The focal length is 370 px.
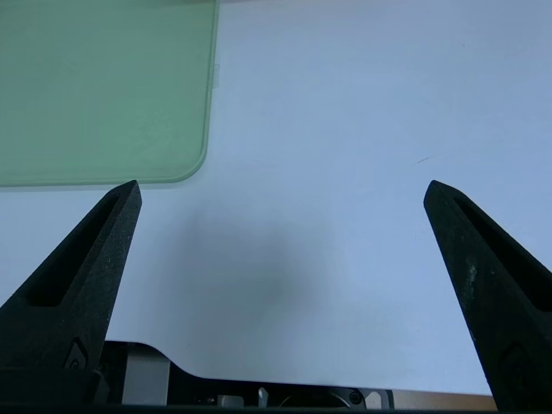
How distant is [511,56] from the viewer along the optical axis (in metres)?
0.369

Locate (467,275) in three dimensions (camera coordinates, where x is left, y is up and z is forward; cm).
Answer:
(-4.8, -1.7, 9.7)

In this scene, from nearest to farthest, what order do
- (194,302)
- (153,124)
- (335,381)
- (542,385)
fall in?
(542,385)
(335,381)
(194,302)
(153,124)

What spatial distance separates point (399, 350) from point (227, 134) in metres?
0.243

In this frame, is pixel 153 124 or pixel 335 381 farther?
pixel 153 124

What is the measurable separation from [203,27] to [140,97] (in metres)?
0.107

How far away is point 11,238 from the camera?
0.349 metres

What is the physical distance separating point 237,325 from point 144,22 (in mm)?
351

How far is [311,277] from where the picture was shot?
12.49 inches

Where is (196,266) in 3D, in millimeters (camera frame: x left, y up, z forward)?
(71, -53, 327)

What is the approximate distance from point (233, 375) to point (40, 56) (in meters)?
0.412

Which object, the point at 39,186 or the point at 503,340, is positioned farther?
the point at 39,186

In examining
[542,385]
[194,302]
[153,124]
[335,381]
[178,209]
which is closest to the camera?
[542,385]

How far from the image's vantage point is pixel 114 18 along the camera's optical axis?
0.423m

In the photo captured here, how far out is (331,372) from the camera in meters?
0.293

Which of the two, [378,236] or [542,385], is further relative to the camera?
[378,236]

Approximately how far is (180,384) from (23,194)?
24.9 cm

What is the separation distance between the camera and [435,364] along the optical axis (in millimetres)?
290

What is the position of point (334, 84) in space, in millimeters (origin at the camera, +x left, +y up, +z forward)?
(-57, 121, 374)

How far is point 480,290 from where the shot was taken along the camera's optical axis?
0.091 meters

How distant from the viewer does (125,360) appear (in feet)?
1.011

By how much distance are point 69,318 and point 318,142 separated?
30.9 cm

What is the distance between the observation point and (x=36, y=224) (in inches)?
13.85
